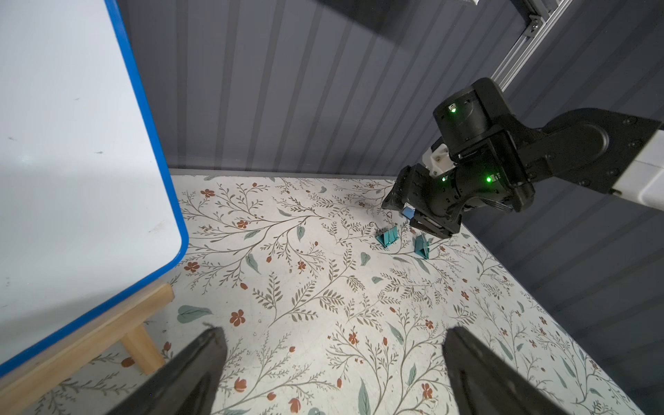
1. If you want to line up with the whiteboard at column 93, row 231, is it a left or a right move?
It's left for the whiteboard at column 93, row 231.
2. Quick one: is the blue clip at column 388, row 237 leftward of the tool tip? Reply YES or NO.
NO
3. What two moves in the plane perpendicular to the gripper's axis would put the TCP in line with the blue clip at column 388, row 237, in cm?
It's 10.9 centimeters to the right and 16.4 centimeters down.
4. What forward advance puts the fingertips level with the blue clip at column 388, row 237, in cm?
Still 31.4 centimeters.
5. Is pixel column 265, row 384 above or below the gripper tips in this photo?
In the photo, pixel column 265, row 384 is below the gripper tips.
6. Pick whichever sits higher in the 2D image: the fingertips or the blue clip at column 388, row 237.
In the 2D image, the blue clip at column 388, row 237 appears higher than the fingertips.
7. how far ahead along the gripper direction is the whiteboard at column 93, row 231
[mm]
Around 56 millimeters to go.
